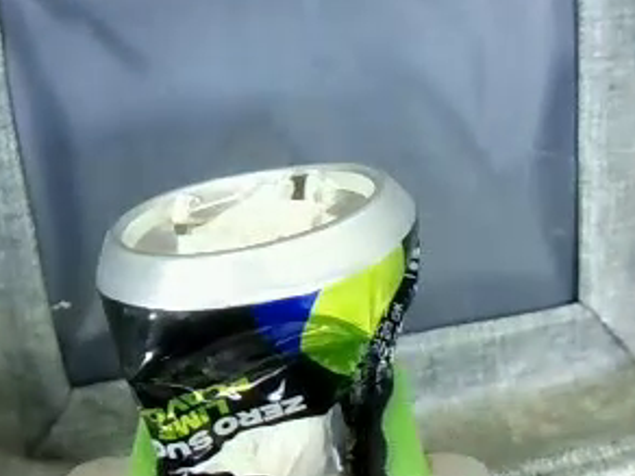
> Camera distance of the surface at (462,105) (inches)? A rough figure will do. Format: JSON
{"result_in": 11}
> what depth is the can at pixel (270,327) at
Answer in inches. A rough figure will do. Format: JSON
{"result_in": 4}
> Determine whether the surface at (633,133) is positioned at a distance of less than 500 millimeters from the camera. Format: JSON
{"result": true}
